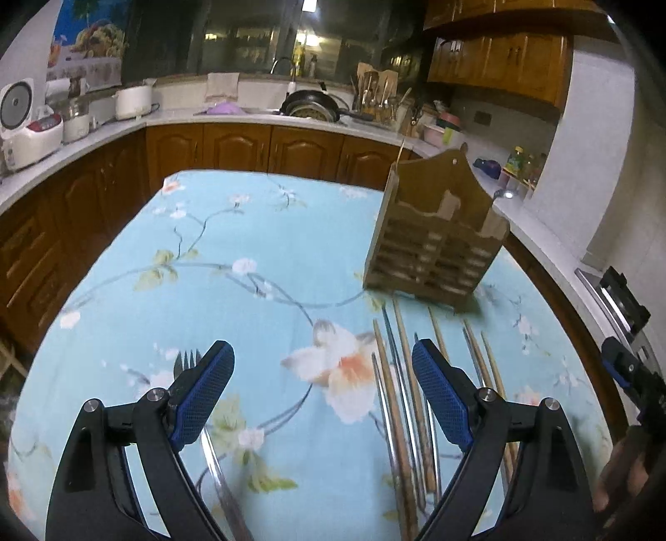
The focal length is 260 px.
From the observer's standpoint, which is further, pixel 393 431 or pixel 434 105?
pixel 434 105

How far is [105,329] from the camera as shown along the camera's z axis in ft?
0.61

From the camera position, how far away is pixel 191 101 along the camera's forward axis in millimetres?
1321

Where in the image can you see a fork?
[187, 366]

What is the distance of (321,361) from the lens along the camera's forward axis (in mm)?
223

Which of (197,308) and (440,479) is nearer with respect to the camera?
(440,479)

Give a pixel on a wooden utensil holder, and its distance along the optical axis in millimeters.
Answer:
(437, 233), 248 millimeters

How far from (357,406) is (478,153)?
172.0 cm

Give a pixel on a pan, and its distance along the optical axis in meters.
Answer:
[310,106], 1.092 meters

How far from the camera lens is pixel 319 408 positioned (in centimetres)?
18.7

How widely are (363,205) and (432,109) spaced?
1.64 metres

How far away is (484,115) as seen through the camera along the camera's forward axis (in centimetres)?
118.6

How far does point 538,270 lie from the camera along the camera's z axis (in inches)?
17.89

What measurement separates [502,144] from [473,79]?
1.358 ft

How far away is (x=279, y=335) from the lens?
0.776ft

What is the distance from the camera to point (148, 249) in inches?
11.39

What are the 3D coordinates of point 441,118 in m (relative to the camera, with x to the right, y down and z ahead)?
(0.804, -1.027, 1.337)

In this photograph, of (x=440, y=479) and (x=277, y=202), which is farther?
(x=277, y=202)

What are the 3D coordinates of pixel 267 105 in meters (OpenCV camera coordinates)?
(-0.348, -1.110, 1.418)

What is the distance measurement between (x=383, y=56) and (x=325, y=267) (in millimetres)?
1893
